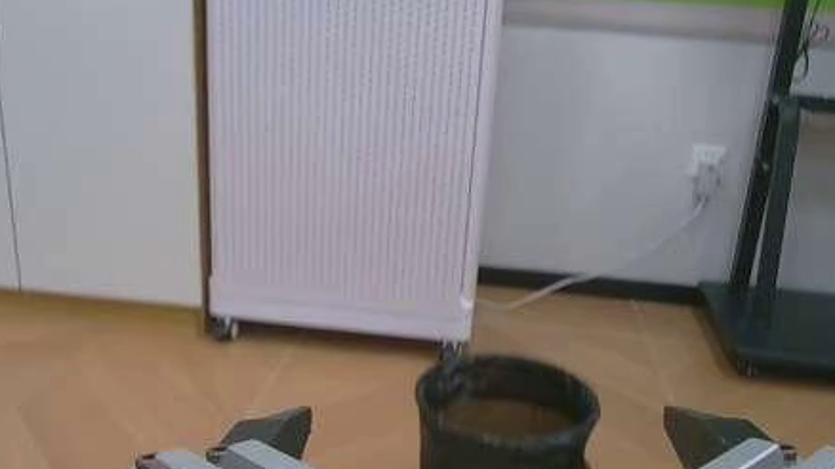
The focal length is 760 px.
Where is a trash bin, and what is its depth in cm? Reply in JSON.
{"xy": [506, 422], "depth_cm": 108.5}
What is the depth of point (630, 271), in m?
2.039
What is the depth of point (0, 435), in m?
1.229
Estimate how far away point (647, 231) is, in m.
2.001
